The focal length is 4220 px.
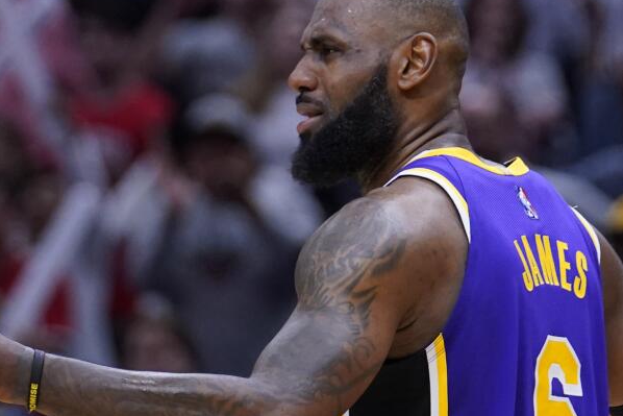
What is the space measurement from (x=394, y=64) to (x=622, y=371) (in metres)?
1.16

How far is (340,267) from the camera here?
26.8 ft

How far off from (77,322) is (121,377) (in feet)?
47.9

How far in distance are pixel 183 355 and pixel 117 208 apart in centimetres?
320

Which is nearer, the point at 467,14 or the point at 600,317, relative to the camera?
the point at 600,317

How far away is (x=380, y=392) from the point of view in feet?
27.6

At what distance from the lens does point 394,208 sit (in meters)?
8.39

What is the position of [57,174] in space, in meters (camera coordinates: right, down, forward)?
(-1.41, -0.19, 23.44)

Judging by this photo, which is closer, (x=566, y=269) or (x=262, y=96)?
(x=566, y=269)

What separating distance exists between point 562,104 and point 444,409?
15.6 m

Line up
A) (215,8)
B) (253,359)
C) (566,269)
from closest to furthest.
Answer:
1. (566,269)
2. (253,359)
3. (215,8)

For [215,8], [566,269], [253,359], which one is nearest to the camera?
[566,269]

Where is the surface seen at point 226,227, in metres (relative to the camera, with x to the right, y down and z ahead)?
(-0.43, 0.10, 21.55)

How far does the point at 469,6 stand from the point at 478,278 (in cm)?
1543

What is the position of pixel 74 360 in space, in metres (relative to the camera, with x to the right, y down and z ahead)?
(-0.44, 0.29, 7.91)

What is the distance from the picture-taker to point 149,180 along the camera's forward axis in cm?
2328

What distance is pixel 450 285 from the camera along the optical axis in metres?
8.40

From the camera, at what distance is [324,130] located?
900 centimetres

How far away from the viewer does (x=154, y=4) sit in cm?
2771

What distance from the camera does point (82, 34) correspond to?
27228 millimetres

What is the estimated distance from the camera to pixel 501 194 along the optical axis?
8856 mm

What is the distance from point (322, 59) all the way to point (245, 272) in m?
12.4
